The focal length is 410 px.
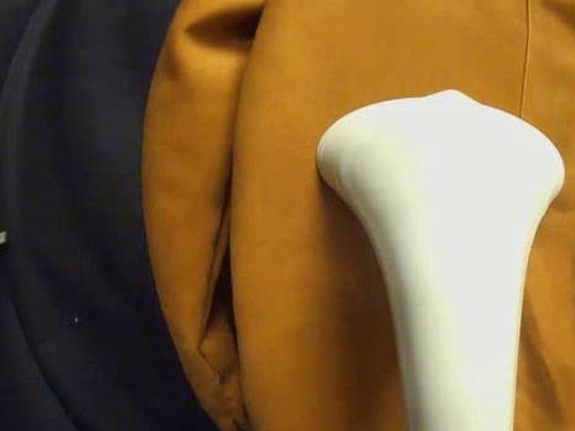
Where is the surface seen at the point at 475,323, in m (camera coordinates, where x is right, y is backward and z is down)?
(0.049, -0.096, 0.033)

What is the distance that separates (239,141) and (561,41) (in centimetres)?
16.1

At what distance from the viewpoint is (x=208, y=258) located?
206 mm

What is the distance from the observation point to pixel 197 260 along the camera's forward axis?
20.6 centimetres

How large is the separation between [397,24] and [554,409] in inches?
9.83

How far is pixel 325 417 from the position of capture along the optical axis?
0.609 feet

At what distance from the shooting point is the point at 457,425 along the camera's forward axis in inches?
3.46

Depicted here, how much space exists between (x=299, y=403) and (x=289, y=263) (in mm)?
83

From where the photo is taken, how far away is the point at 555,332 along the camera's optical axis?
0.17 m

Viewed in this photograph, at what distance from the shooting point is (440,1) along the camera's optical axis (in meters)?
0.16

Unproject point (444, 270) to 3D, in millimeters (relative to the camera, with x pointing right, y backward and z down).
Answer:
(42, -103, 17)

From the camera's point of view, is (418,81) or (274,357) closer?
(418,81)

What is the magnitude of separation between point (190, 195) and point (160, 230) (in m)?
0.03

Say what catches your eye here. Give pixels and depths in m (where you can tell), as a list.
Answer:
- steamer (445, 307): 0.100 m
- black cloth wall (35, 247)

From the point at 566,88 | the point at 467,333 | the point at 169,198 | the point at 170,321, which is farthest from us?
the point at 170,321

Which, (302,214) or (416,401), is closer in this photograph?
(416,401)

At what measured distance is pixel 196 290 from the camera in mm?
212

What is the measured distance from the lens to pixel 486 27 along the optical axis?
156 mm
